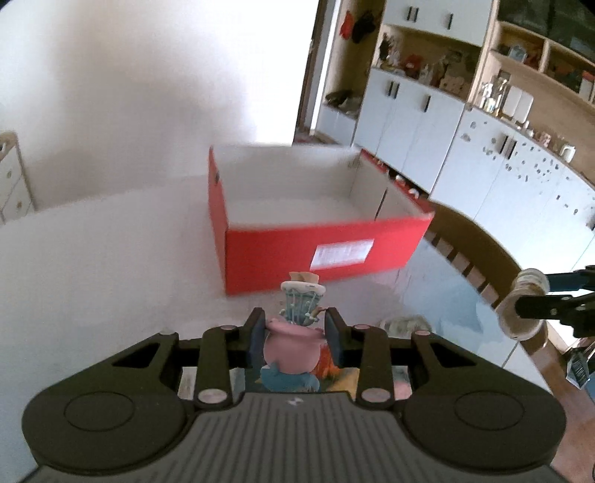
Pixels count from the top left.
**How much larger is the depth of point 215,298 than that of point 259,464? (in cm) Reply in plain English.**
by 28.7 cm

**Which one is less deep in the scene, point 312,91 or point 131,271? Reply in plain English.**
That's point 131,271.

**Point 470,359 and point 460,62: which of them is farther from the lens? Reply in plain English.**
Point 460,62 sits farther back.

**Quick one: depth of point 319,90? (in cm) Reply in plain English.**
266.7 cm from the camera.

